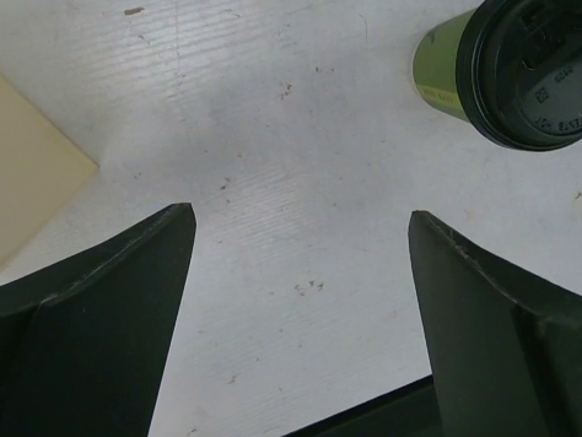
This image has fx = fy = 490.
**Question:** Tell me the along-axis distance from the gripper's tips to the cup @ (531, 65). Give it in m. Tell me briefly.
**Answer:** 0.107 m from the fingertips.

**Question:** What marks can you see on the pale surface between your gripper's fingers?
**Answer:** The surface has scattered small dark specks and scuffs.

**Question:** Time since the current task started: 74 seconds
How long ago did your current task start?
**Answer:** Your current task started 74 seconds ago.

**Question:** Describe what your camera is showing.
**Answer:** Your two dark gripper fingers reach over a scuffed, pale surface with a green, black-lidded cup at the upper right and the corner of a flat beige object at the left.

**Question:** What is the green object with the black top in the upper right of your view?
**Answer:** A cup with a lid

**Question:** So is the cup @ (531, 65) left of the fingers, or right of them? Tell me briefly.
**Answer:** I'd say right.

